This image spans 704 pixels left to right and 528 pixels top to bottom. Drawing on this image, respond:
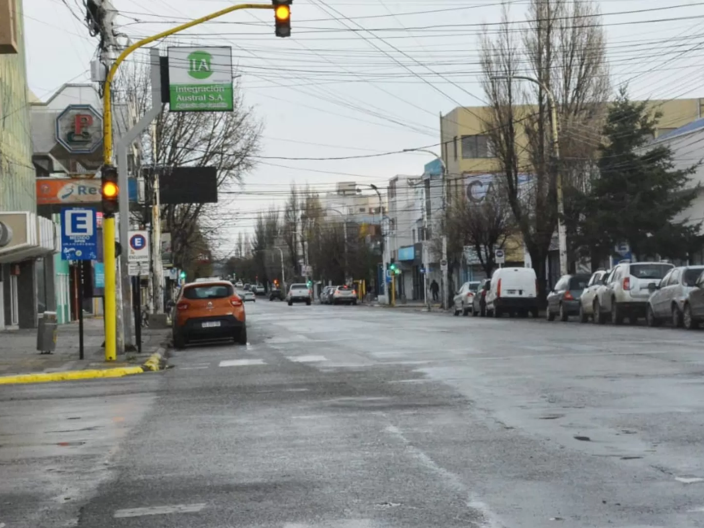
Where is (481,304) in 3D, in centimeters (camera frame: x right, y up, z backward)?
(537, -169, -5231)

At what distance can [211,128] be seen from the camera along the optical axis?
197 feet

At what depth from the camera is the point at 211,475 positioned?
8.84 meters

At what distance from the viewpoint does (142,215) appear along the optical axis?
52757 millimetres

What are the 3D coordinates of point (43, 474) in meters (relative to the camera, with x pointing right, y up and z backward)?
(-2.25, -1.54, -9.32)

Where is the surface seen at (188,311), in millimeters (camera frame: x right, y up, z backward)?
(-4020, -1176, -31403)

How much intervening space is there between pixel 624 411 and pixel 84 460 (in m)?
5.04

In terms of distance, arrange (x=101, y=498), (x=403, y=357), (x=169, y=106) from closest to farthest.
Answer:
1. (x=101, y=498)
2. (x=403, y=357)
3. (x=169, y=106)

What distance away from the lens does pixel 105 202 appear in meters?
23.8

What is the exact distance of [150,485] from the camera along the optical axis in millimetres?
8572

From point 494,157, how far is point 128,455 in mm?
48257

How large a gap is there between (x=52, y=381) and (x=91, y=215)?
16.3ft

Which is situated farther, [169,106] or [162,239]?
[162,239]

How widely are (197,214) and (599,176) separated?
21991 mm

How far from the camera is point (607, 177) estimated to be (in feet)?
164

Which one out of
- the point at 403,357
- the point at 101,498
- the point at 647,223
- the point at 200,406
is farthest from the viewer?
the point at 647,223

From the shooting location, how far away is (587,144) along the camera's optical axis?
179 ft

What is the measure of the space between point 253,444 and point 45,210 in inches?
2097

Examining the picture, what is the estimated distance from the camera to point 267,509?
740cm

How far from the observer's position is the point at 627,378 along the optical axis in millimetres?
15740

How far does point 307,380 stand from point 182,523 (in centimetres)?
1067

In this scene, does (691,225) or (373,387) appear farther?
(691,225)

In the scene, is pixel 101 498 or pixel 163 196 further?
pixel 163 196
